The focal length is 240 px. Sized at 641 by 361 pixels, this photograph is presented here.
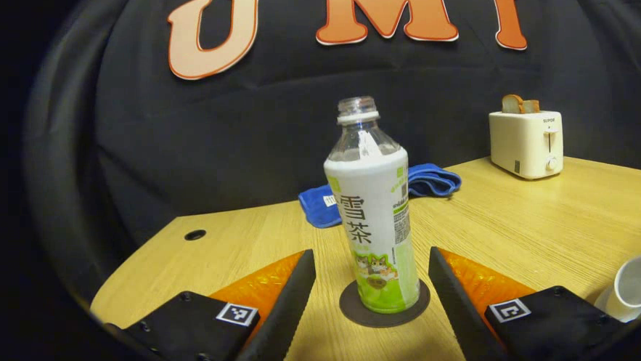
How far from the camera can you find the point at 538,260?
0.16m

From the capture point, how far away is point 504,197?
32.6cm

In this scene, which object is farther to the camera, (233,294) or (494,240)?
(494,240)

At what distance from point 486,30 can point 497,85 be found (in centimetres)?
18.4

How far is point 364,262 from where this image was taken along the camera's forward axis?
15.4 centimetres

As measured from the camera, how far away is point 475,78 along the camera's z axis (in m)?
0.43

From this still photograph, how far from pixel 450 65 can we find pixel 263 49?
17.17 inches

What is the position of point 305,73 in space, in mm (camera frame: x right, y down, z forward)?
(-40, -244, 429)

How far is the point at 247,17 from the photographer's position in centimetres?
39.0

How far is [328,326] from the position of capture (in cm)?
18.4

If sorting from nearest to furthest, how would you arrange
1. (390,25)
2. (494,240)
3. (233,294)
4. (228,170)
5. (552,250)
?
(233,294) → (552,250) → (494,240) → (390,25) → (228,170)

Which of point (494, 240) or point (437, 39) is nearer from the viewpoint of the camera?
point (494, 240)

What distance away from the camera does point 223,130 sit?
1.587 feet

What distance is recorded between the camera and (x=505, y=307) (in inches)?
2.25

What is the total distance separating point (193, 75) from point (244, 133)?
0.709 feet

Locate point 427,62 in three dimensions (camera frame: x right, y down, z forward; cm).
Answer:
(23.4, -30.4, 42.0)

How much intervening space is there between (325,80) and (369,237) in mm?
395
